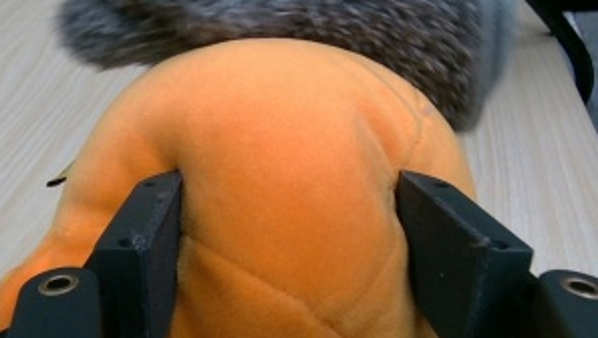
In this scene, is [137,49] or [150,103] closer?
[150,103]

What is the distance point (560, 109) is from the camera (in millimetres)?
259

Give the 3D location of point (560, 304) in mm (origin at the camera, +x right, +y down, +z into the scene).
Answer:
(36, 19, 65)

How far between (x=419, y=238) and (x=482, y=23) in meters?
0.068

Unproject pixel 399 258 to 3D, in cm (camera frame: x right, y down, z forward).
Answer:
(2.0, 1.9, 9.3)

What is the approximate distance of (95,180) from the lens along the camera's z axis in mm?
98

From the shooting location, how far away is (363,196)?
9.1cm

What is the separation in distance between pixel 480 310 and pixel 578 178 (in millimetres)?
185

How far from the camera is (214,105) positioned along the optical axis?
0.094 metres

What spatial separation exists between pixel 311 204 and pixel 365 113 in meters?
0.025

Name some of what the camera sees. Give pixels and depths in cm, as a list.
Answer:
- plush toy (288,184): 8.8 cm

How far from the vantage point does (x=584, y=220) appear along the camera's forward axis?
20.6 cm

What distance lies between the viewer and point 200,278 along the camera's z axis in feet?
0.289

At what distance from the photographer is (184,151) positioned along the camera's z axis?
9.4 cm

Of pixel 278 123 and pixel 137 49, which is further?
pixel 137 49

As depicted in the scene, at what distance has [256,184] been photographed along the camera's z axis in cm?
8.8
